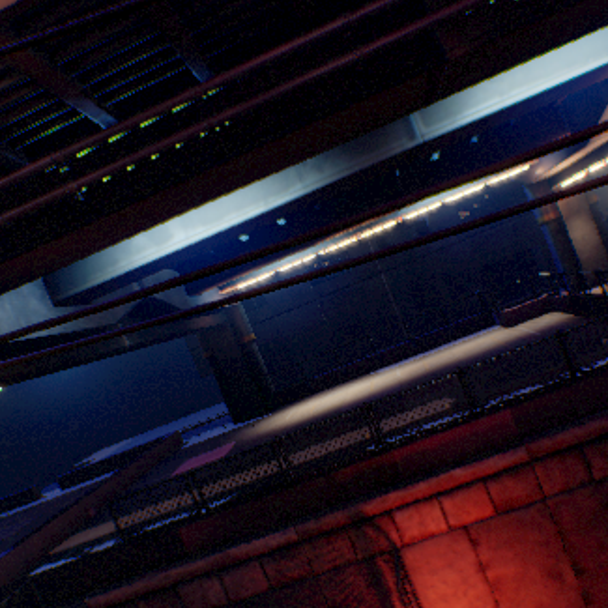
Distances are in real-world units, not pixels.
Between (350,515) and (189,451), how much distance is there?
21.2 m

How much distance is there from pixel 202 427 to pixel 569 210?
98.6 feet

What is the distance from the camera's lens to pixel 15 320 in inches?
563

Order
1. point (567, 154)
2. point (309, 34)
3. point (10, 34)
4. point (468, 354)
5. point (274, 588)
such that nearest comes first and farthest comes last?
1. point (10, 34)
2. point (309, 34)
3. point (274, 588)
4. point (567, 154)
5. point (468, 354)

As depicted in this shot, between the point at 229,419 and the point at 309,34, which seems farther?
the point at 229,419

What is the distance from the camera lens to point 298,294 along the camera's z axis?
47878 mm

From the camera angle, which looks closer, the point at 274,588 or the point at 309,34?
the point at 309,34

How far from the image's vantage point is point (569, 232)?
34329mm

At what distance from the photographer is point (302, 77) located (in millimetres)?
9344

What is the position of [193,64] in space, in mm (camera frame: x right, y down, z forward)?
(-1637, -3527, 9114)

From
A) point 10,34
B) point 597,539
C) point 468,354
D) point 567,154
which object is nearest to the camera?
point 10,34

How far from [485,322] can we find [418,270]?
13825mm

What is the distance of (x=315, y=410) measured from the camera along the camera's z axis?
30881mm

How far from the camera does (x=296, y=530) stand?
583 inches

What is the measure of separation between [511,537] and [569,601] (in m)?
2.09

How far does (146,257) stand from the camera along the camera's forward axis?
15.8 m

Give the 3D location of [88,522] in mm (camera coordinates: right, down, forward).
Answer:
(-9290, 9542, 25578)

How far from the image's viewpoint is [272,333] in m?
48.6

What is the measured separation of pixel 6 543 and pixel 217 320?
15581 mm

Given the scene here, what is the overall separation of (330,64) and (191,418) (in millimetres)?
49343

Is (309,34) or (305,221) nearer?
(309,34)

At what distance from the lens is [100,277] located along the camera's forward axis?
629 inches

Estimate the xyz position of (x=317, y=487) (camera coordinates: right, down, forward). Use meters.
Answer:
(0.34, 4.73, 15.09)
